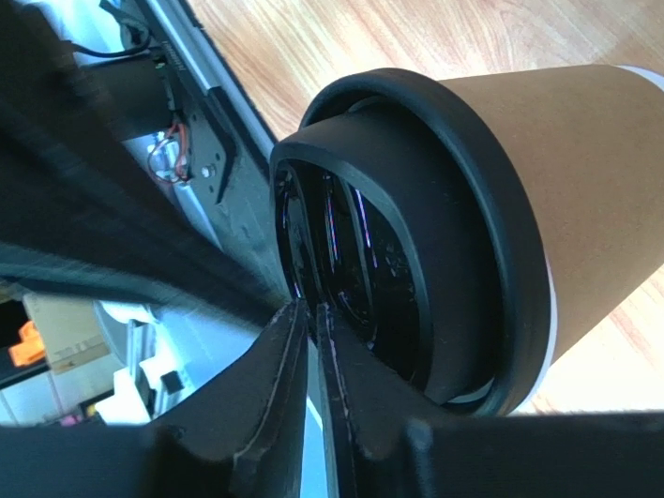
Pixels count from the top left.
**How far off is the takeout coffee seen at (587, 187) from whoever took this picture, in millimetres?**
Around 127 mm

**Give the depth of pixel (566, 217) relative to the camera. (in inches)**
Around 4.8 in

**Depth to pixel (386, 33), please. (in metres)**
Around 0.265 m

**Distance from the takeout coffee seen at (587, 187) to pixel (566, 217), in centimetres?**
Around 1.1 cm

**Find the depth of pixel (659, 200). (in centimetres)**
Around 14.6 cm

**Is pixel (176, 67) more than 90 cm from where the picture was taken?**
No

